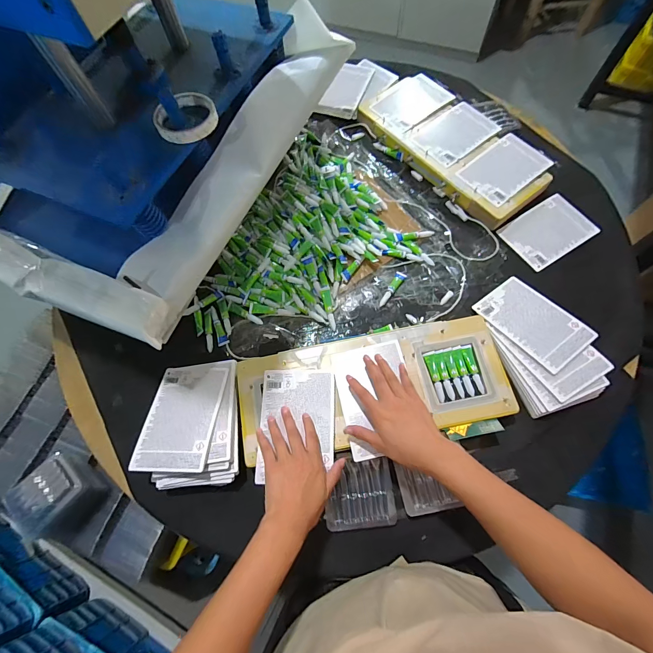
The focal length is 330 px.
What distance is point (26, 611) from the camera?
0.520 metres

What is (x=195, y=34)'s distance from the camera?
0.562 m

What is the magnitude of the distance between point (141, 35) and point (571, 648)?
0.990 meters

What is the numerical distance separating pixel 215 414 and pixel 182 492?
0.440 ft

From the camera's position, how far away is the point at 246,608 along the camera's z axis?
0.322 metres

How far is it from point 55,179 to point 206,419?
0.396 meters

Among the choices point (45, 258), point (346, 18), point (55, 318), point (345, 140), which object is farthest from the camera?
point (346, 18)

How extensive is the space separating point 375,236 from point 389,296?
0.424ft

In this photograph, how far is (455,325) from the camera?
1.847ft

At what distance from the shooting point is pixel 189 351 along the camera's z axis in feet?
1.953

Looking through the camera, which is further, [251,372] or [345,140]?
[345,140]

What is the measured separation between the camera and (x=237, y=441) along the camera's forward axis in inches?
20.10

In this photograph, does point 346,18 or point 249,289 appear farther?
point 346,18

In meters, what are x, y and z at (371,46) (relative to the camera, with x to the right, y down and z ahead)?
(0.298, -1.837, 2.173)

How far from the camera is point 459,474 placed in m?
0.383

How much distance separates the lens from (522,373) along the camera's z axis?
21.45 inches

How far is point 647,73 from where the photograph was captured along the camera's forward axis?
1.714m

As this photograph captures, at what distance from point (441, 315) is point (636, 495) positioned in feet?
3.882

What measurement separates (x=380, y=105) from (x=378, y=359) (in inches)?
24.65

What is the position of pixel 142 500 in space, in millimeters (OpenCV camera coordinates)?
(-291, 275, 523)

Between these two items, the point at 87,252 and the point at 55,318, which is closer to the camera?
the point at 87,252

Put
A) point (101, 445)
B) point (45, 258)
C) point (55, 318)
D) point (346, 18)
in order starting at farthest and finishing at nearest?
point (346, 18)
point (55, 318)
point (101, 445)
point (45, 258)

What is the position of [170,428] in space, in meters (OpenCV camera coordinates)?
(-0.240, 0.158, 0.509)
